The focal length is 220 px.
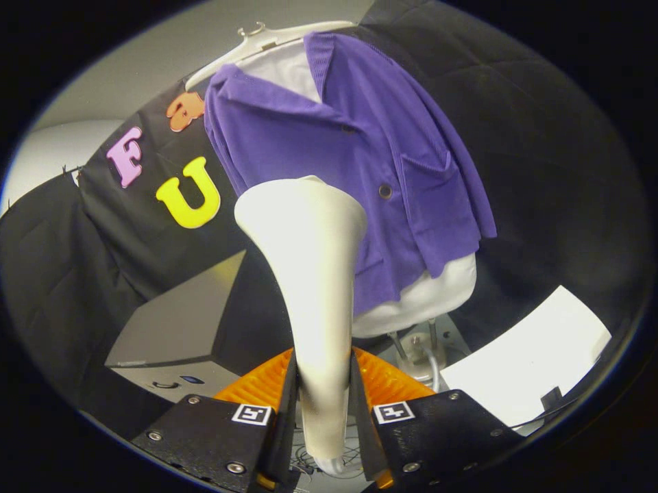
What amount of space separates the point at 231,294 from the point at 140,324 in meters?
0.354

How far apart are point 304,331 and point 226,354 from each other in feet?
0.610

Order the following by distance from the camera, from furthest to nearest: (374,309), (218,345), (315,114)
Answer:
(374,309) → (315,114) → (218,345)

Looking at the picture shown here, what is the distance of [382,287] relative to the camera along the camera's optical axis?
36.9cm

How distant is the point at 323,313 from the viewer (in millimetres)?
118

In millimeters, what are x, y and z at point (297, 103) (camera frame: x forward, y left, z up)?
(264, 43, 244)

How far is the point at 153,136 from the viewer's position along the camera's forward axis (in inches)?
25.91

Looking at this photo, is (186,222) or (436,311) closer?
(436,311)

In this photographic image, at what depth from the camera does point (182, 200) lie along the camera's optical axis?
79.2cm

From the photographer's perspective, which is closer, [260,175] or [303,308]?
[303,308]

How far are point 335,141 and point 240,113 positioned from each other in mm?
161

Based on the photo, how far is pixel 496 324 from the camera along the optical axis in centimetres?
81.8

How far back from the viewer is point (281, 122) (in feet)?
0.930

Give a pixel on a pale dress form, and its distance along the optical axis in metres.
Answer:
(430, 294), 0.378 metres

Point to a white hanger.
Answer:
(260, 41)

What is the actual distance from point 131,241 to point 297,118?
1.042 meters

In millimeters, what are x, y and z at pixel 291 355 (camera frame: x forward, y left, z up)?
(119, 22, -76)

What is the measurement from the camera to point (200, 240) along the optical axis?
0.858 m

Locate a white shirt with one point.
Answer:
(286, 69)

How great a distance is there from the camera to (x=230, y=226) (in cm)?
86.4
